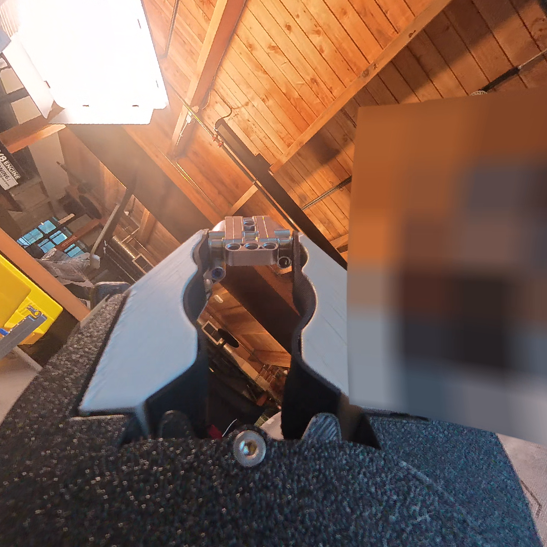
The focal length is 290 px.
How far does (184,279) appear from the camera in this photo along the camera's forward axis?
3.90 inches

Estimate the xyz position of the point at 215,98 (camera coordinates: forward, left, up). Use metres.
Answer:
(3.270, 0.686, 2.053)

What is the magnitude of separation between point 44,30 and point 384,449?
2.693 feet

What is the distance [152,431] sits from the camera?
64 mm

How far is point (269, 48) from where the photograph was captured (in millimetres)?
2571

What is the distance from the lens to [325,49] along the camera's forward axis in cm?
236.5

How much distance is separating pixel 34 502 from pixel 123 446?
1.5 cm

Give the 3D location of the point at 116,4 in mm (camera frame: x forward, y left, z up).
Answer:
(482, 282, 482)

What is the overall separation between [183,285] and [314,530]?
0.073 metres

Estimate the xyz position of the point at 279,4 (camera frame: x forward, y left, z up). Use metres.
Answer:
(2.304, -0.037, 2.213)

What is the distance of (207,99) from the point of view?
3.346 metres

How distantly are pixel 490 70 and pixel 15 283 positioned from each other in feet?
9.245

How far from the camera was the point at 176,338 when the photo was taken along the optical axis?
0.254 ft

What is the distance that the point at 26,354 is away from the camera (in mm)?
556

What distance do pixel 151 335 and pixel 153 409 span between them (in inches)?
0.85

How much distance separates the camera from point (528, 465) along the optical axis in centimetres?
22.5

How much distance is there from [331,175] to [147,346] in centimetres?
335.5

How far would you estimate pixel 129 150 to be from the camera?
4033 mm
